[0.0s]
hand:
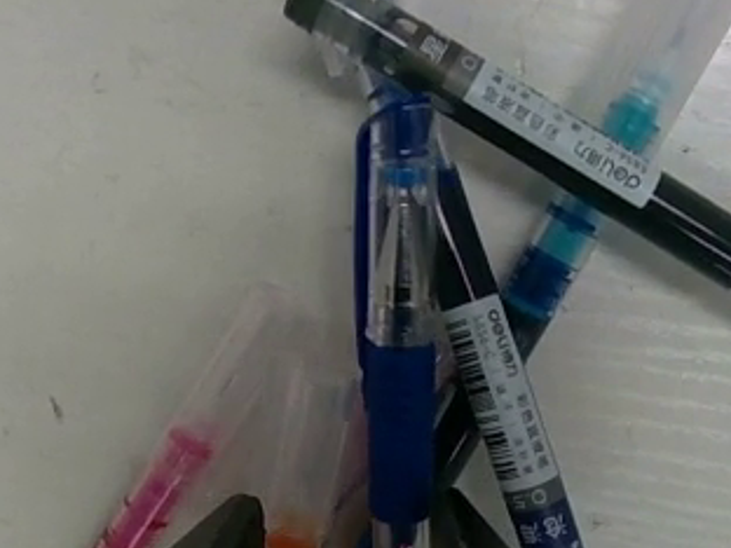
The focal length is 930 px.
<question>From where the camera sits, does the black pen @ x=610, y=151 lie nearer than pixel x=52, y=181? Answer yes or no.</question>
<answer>Yes</answer>
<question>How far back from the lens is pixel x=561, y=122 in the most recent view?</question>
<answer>Roughly 13.6 centimeters</answer>
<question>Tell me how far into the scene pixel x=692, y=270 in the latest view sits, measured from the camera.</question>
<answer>Roughly 15.1 centimeters</answer>
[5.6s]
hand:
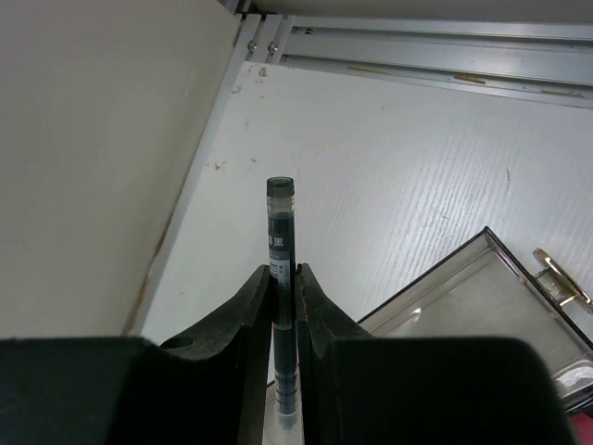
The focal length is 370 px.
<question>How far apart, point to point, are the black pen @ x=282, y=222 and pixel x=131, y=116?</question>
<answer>Roughly 28.6 centimeters</answer>
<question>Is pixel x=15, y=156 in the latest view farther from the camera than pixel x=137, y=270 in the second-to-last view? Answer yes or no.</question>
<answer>Yes</answer>
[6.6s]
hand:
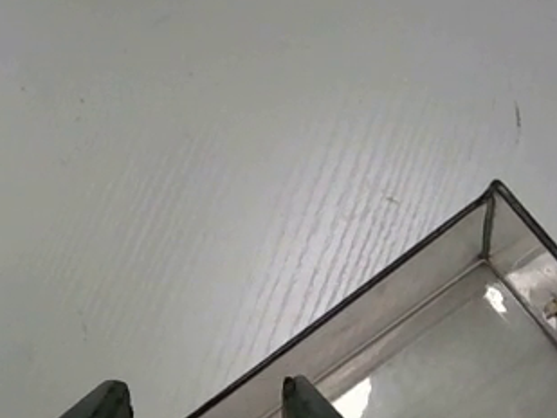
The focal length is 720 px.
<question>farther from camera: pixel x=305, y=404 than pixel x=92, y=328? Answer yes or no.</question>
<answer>No</answer>
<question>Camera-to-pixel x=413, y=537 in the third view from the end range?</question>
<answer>Roughly 15.0 centimeters</answer>
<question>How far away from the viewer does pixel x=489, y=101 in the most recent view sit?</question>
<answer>Roughly 23.9 centimeters</answer>
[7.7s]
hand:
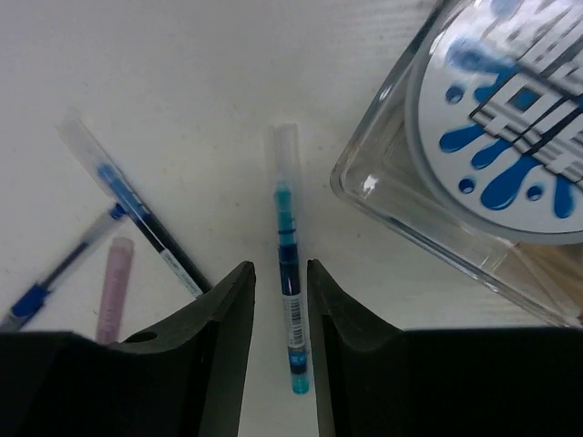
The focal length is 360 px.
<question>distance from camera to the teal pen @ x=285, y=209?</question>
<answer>Roughly 17.4 centimeters</answer>
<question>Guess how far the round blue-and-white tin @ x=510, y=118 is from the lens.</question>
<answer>Roughly 8.1 centimeters</answer>
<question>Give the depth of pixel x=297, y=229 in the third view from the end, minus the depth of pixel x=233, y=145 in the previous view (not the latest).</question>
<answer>4.8 centimeters</answer>
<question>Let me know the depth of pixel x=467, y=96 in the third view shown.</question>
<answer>Roughly 24.1 centimeters</answer>
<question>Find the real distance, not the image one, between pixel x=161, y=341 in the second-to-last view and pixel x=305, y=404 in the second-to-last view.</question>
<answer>Roughly 13.0 centimeters</answer>
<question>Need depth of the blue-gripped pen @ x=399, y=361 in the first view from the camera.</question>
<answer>Roughly 14.1 centimeters</answer>
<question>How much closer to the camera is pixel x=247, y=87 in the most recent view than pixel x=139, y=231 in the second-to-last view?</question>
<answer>9.0 centimeters</answer>
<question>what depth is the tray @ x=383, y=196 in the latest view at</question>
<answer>Roughly 16.6 centimeters</answer>
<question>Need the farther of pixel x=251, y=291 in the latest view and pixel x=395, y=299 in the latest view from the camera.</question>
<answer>Pixel x=395, y=299 in the latest view</answer>
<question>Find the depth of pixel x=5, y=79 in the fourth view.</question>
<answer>Roughly 19.2 centimeters</answer>
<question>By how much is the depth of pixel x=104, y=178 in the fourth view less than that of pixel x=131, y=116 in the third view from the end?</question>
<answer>15.1 centimeters</answer>
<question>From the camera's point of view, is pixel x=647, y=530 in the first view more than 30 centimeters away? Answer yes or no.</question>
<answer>No</answer>
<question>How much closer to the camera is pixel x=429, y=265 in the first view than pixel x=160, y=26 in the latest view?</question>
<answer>2.5 centimeters</answer>
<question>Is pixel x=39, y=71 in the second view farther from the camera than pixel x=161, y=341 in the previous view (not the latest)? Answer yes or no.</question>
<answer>Yes</answer>
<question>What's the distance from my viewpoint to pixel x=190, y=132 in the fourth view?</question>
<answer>Roughly 17.7 centimeters</answer>
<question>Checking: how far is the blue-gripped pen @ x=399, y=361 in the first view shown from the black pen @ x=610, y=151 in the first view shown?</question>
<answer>Roughly 4.3 centimeters</answer>
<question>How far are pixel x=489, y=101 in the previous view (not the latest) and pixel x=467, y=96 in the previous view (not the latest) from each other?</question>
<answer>Roughly 0.7 centimeters</answer>
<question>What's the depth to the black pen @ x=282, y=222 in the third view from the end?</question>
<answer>Roughly 12.6 centimeters</answer>
